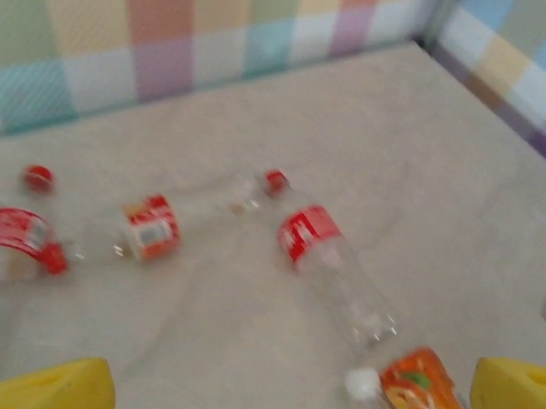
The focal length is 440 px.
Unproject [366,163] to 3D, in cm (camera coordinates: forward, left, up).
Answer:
(62.9, -13.6, 5.9)

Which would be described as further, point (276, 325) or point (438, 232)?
point (438, 232)

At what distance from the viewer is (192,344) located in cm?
43.2

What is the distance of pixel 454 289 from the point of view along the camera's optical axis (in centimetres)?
52.0

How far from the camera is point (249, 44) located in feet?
2.244

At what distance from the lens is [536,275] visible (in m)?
0.554

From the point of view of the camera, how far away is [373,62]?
793 mm

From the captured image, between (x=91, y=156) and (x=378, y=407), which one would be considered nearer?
(x=378, y=407)

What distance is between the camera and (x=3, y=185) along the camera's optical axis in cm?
51.0

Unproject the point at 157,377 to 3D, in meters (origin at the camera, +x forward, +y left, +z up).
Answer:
(0.408, 0.109, -0.163)

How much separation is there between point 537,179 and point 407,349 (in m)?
0.399

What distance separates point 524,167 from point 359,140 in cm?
27.8

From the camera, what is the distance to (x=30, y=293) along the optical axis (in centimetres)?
43.9

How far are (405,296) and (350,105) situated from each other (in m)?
0.337

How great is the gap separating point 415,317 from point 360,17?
0.539 m

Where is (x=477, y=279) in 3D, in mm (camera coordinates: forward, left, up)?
(535, -258, -95)

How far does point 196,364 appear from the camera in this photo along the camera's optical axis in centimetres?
42.1

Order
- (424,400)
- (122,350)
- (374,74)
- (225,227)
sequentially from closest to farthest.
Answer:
(424,400) → (122,350) → (225,227) → (374,74)

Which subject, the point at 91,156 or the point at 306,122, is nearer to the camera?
the point at 91,156

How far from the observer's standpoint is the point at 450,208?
1.971ft

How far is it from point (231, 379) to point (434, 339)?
229mm

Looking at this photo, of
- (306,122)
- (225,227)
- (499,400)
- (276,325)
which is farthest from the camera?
(306,122)

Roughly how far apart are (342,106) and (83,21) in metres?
0.383
